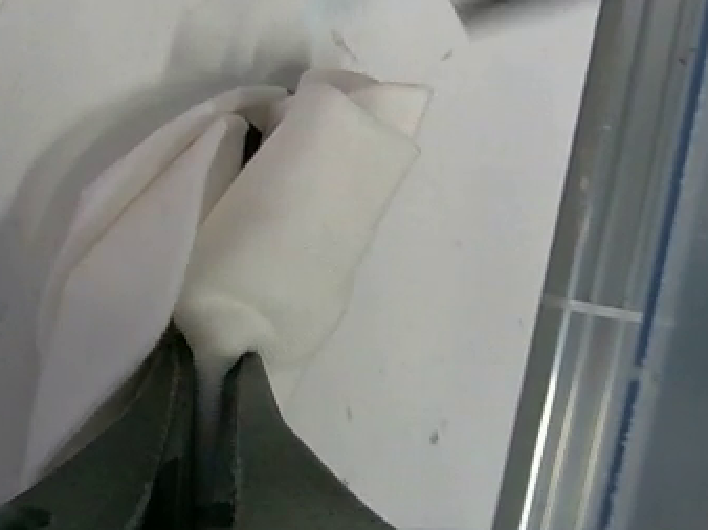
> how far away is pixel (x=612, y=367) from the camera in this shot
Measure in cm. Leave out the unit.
31.9
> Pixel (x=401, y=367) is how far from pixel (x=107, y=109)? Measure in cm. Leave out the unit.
11.1
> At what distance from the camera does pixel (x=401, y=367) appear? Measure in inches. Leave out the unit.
8.6
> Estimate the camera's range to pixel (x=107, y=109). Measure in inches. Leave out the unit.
5.5
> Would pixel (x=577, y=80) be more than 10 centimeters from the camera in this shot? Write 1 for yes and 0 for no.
1
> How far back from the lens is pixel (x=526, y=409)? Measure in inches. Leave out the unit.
10.9
